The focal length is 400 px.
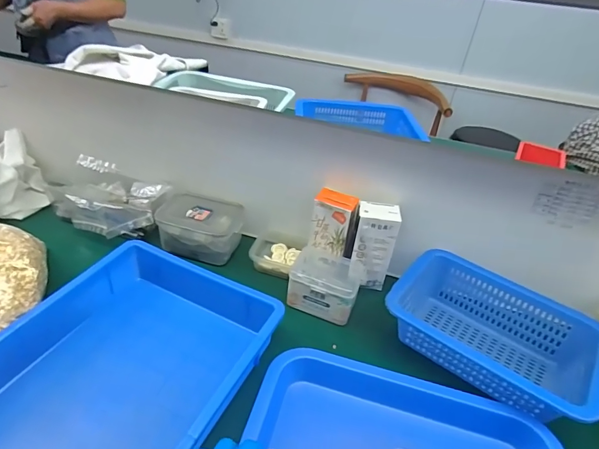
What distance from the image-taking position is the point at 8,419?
15.48 inches

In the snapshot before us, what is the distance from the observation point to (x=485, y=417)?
462mm

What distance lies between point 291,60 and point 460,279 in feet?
5.408

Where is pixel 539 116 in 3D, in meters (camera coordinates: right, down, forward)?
(0.918, -0.416, 1.606)

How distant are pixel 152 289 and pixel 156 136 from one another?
1.234ft

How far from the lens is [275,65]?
198.8 cm

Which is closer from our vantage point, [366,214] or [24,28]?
[366,214]

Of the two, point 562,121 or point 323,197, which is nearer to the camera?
point 323,197

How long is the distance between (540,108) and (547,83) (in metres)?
0.096

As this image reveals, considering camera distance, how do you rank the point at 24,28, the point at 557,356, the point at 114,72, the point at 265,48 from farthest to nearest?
the point at 265,48 > the point at 24,28 > the point at 114,72 > the point at 557,356

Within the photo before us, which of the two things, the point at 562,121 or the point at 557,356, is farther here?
the point at 562,121

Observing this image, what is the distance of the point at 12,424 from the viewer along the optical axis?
0.390 meters

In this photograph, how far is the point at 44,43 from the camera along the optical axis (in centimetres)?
137.6

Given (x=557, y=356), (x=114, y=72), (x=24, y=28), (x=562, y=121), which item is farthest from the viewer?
(x=562, y=121)

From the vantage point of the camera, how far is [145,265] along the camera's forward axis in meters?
0.550

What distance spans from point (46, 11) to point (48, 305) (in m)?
1.222

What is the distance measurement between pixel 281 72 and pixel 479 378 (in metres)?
1.807

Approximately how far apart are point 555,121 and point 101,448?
1747 mm

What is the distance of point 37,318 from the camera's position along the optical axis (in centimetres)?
43.4

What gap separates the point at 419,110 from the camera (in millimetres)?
1738

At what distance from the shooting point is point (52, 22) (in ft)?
4.220

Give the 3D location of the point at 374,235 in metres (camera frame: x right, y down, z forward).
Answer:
(0.100, 0.015, 0.551)

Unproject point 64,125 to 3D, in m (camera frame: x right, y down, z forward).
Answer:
(-0.442, -0.186, 0.735)
